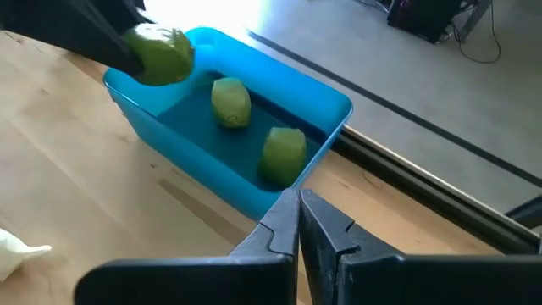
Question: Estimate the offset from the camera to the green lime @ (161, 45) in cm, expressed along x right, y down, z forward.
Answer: (-8.0, -7.5, 19.1)

